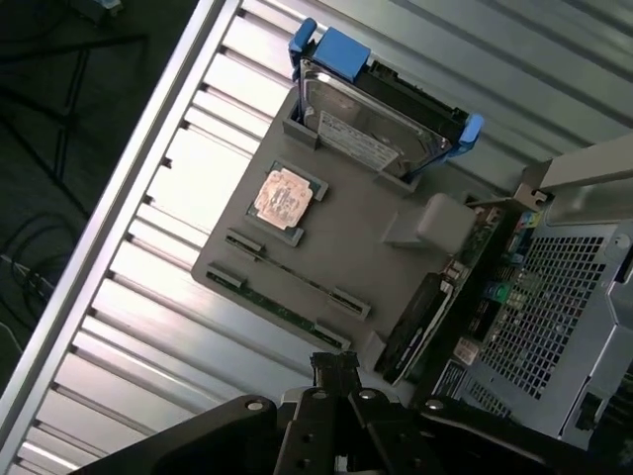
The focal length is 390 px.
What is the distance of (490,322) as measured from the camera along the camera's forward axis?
1.069ft

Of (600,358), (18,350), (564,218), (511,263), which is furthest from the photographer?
(18,350)

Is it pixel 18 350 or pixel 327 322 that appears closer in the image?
pixel 327 322

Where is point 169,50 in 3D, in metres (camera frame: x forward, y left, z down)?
(1.190, 0.449, -0.590)

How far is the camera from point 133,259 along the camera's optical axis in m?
0.37

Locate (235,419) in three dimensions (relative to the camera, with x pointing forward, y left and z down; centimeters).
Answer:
(9.2, 1.9, 4.2)

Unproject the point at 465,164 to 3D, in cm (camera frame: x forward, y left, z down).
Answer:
(37.5, -14.5, -7.5)

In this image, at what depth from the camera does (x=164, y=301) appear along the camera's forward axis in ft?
1.22

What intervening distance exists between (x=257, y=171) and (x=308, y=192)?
0.05m

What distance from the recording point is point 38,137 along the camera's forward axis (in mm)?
1180

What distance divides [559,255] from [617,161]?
0.237 feet

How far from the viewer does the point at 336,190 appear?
14.28 inches

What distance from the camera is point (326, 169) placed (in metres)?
0.36

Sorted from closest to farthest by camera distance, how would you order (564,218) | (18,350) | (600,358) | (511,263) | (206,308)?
(600,358), (564,218), (511,263), (206,308), (18,350)

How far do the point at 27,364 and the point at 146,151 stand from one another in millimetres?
233

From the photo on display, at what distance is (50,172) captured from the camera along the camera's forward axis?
3.468 ft

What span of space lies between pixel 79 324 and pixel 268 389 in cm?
19.2

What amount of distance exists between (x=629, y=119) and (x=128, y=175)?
19.33 inches

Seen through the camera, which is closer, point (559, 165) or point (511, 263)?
point (559, 165)

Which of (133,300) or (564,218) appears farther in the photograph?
(133,300)

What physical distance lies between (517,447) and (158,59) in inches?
53.79

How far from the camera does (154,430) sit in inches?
14.62

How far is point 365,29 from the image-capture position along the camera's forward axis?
373mm
